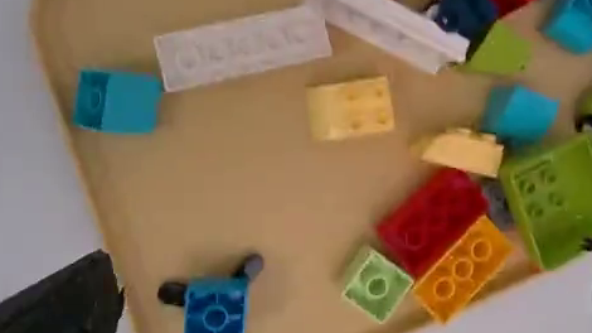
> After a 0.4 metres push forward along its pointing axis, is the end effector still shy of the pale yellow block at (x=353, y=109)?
No.
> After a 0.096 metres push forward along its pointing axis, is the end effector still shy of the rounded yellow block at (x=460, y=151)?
Yes.
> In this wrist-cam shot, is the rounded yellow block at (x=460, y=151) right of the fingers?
Yes.
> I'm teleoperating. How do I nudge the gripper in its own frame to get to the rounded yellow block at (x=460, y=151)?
0.060 metres to the right; 0.082 metres down; 0.174 metres forward.
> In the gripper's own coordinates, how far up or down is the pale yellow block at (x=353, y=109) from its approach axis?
0.060 metres down.
